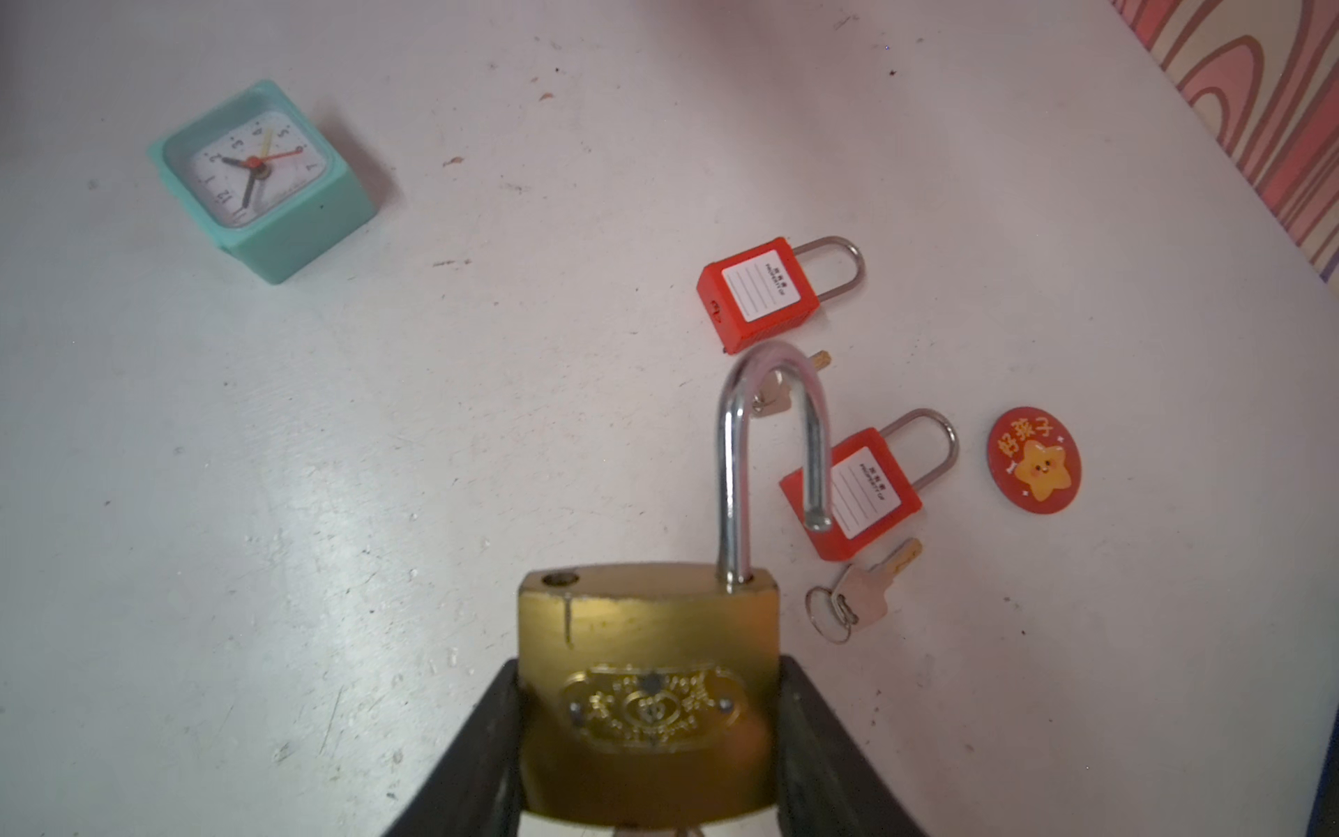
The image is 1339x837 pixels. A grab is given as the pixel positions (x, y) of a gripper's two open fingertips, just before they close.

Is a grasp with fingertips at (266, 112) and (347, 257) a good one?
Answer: Yes

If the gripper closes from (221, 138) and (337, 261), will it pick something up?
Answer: Yes

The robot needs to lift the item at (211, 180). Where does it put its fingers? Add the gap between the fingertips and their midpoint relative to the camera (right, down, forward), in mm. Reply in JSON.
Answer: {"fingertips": [[194, 251], [357, 149]], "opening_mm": 85, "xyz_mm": [-173, -98, 224]}

